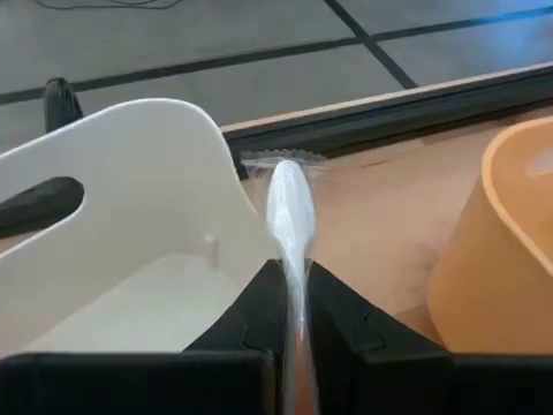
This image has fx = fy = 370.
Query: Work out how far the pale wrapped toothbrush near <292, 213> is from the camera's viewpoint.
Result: 11.0cm from the camera.
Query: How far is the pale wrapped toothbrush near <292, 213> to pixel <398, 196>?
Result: They're about 11.0cm apart.
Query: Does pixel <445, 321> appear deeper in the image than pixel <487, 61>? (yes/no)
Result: No.
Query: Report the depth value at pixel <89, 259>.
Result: That's 15.5cm.
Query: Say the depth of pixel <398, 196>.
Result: The depth is 20.2cm.
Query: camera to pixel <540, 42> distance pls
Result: Somewhere near 210.2cm.
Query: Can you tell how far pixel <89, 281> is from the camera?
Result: Around 15.9cm.
